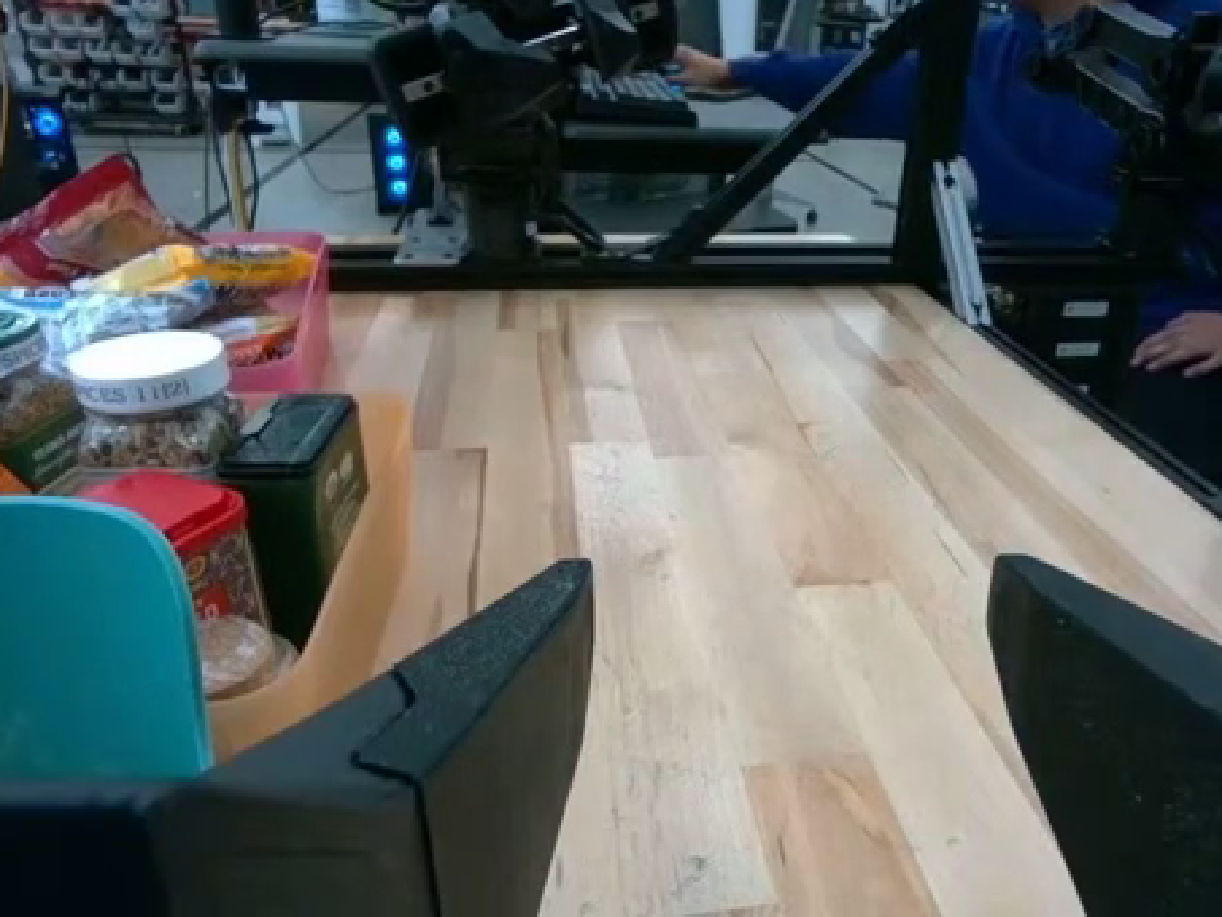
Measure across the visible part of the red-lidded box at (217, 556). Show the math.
Real size ~ 5.4 cm
Endpoints: (140, 473), (263, 605)
Size in the image = sqrt((263 - 140)**2 + (605 - 473)**2) = 180 px
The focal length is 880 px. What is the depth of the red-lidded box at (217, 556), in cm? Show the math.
Distance from the camera = focal length * real size / size in the image = 880 * 5.4 / 180 = 26.4 cm
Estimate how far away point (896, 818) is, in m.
0.27
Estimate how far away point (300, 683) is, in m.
0.23
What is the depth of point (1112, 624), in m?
0.08
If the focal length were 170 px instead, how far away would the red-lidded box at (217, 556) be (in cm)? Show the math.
Distance from the camera = focal length * real size / size in the image = 170 * 5.4 / 180 = 5.1 cm
